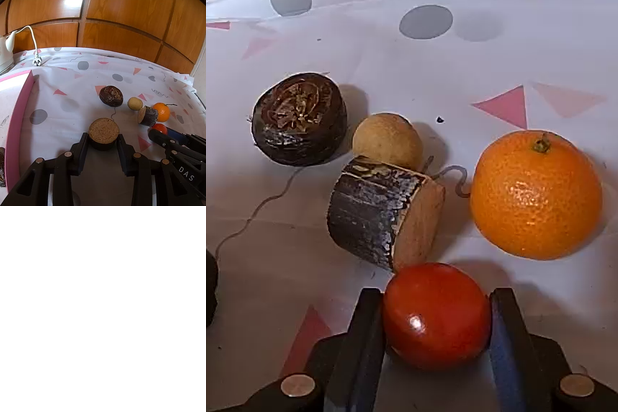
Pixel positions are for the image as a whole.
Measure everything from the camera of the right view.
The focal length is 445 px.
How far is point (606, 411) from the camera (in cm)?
6.8
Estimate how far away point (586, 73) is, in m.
0.194
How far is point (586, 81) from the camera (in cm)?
19.0
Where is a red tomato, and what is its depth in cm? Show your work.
Location: (436, 315)
Edges: (436, 262), (436, 371)
Span in pixels = 371 - 262 = 109 px
Real span ≈ 2.8 cm
Depth = focal length * real span / span in pixels = 445 * 2.8 / 109 = 11.4 cm
